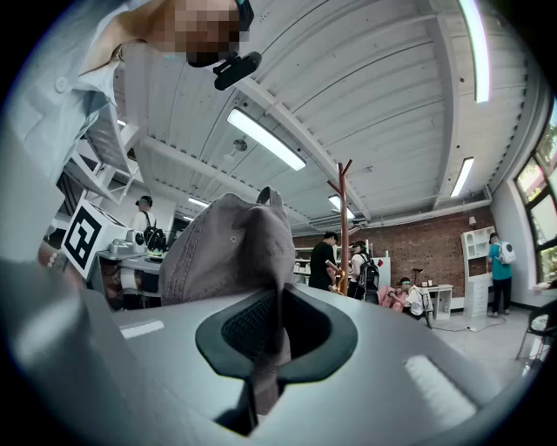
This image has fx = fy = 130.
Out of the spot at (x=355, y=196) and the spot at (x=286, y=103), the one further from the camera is the spot at (x=355, y=196).
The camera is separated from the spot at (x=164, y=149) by 1.94 meters.
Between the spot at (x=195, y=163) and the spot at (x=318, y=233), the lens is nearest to the spot at (x=195, y=163).
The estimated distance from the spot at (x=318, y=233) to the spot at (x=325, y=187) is 2.28 meters.
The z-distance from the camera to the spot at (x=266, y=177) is 2.74 meters.
